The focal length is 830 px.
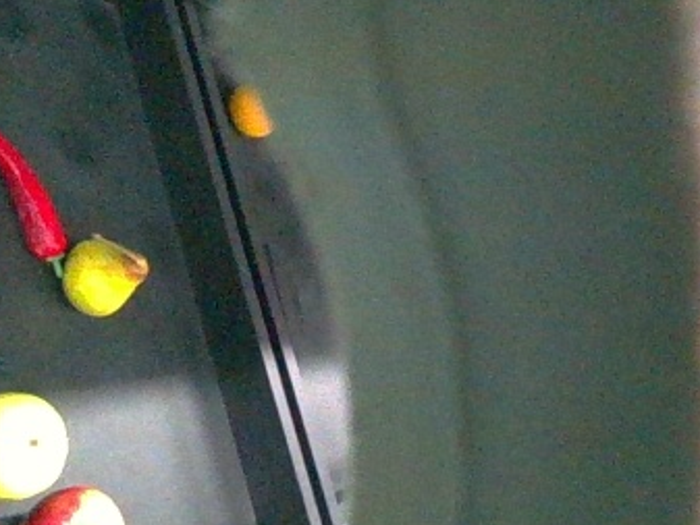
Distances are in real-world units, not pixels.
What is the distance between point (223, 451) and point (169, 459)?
3.92 inches

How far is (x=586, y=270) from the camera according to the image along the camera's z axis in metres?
0.079

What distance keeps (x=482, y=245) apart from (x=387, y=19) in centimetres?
2.3

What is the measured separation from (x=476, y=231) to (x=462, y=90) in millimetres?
14

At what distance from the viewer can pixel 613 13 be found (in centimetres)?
7.4

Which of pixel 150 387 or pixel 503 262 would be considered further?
pixel 150 387

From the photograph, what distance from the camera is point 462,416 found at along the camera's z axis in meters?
0.087

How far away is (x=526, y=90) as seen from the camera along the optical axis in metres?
0.077

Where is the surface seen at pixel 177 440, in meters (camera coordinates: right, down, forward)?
(-0.179, 0.186, 0.854)

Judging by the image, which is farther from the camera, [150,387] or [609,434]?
[150,387]

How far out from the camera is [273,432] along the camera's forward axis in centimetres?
93.7

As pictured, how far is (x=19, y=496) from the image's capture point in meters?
0.604

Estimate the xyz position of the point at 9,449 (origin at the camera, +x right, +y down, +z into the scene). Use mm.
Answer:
(-246, 135, 594)

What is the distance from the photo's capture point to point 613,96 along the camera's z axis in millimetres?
75

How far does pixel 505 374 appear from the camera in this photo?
0.084 meters

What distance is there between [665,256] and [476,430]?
0.026 metres

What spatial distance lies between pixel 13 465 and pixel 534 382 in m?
0.591

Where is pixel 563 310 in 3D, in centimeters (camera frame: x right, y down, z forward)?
(2.1, 0.5, 8.1)

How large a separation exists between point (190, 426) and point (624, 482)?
0.837m

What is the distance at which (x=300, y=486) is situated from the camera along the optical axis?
3.028 ft
